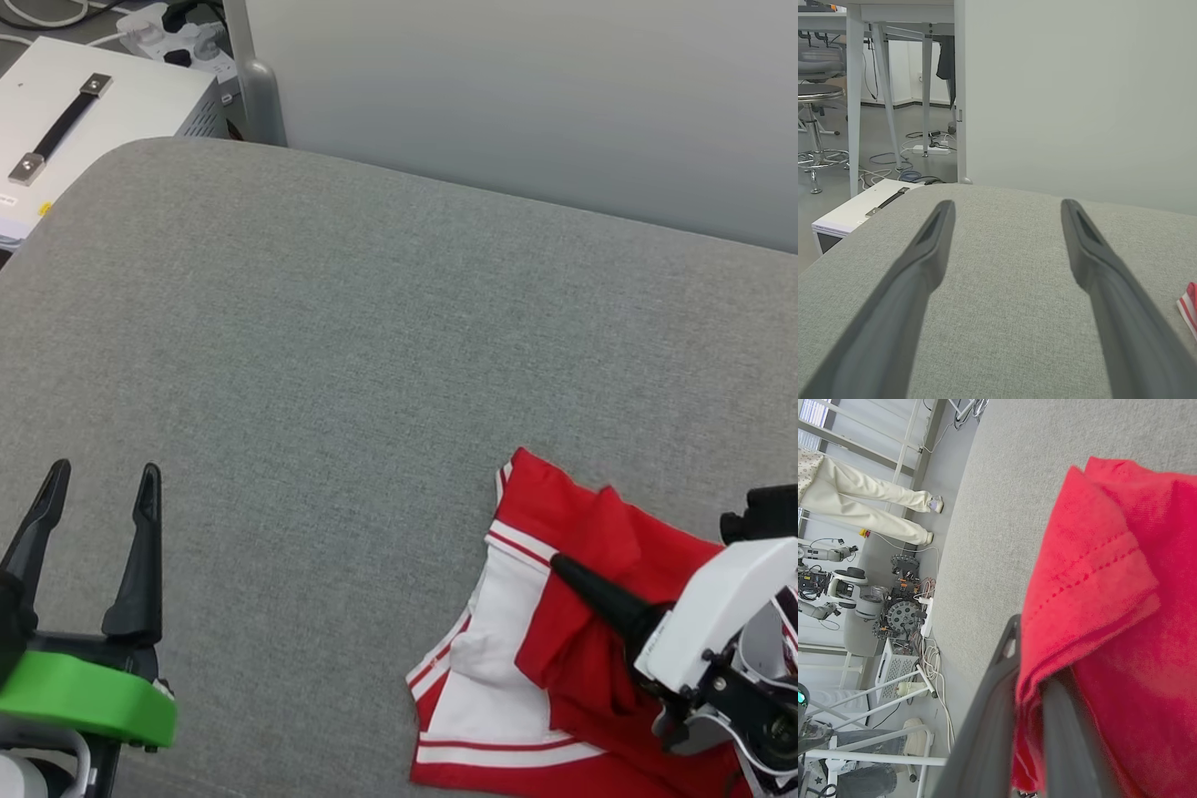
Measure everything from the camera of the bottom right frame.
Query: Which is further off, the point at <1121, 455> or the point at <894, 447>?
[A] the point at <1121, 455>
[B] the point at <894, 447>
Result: [B]
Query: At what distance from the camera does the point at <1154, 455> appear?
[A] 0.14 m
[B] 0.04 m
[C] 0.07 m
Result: [A]
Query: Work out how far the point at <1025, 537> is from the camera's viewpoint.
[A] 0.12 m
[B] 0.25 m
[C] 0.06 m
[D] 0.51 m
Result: [B]
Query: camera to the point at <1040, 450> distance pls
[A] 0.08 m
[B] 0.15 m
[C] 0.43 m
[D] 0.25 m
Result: [D]
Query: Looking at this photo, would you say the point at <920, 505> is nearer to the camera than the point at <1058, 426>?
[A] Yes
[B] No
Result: [B]
